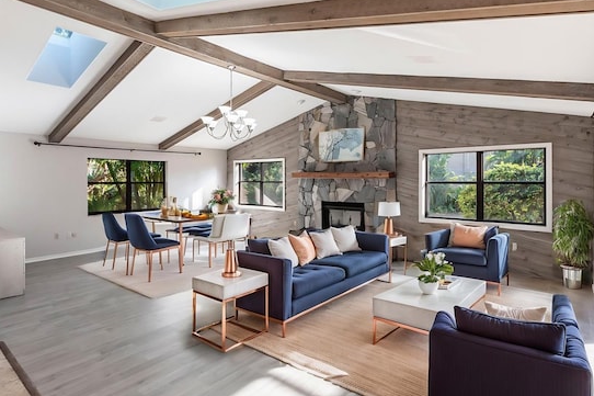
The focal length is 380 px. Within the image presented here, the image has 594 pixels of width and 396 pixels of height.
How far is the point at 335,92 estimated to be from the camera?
23.7 feet

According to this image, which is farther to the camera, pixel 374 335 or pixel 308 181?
pixel 308 181

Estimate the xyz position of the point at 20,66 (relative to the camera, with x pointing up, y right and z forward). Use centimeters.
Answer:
(159, -335, 452)

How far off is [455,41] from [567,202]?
3.33 meters

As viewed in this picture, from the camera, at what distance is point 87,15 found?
335 centimetres

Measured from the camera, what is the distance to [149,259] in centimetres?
541

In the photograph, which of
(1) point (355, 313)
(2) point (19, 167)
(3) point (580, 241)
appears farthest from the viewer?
(2) point (19, 167)

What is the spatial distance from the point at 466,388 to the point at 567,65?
2927 mm

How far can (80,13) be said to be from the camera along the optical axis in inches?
130

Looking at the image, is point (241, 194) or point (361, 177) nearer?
point (361, 177)

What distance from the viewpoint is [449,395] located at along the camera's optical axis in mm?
2085

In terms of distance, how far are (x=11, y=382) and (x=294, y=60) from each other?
177 inches

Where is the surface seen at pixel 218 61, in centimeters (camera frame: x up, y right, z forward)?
(179, -103, 493)

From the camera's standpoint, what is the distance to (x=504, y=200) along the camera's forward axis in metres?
6.03

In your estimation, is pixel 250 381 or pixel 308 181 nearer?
pixel 250 381

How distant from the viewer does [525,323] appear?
1.94 meters

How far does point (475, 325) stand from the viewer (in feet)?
6.73

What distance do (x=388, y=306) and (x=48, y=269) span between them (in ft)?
18.1

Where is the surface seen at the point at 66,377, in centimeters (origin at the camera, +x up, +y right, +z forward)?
(-133, -171, 280)

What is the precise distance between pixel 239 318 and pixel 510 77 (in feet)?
12.9

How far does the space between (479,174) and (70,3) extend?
5.96 meters

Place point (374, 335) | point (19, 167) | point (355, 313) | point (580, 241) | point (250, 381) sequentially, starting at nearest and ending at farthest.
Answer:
point (250, 381) < point (374, 335) < point (355, 313) < point (580, 241) < point (19, 167)

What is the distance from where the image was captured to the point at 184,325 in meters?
3.78
